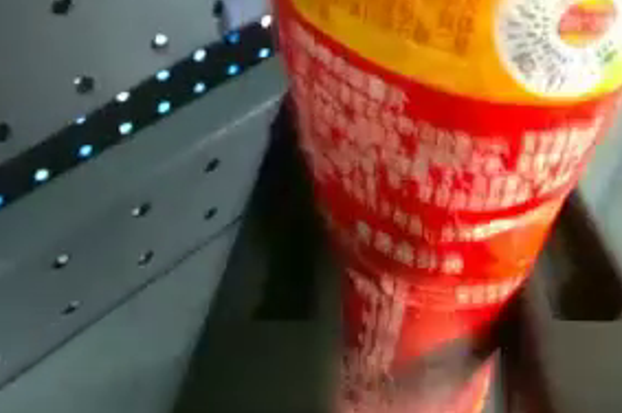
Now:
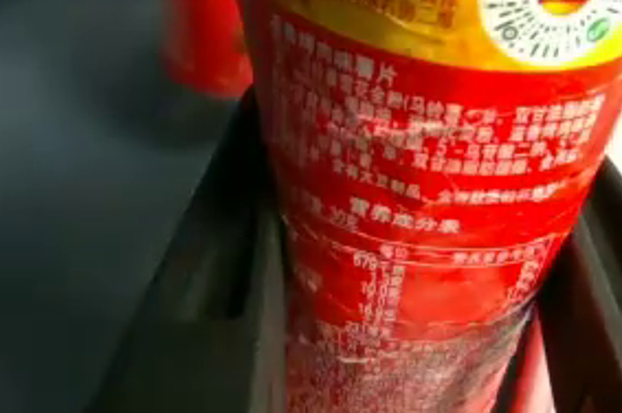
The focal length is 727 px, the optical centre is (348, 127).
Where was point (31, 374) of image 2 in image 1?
out of view
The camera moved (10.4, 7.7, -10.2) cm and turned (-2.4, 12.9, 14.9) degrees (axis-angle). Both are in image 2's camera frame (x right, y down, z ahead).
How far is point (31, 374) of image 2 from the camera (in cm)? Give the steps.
Same point in image 1: out of view, so can't triangulate
Depth ≈ 20.5 cm
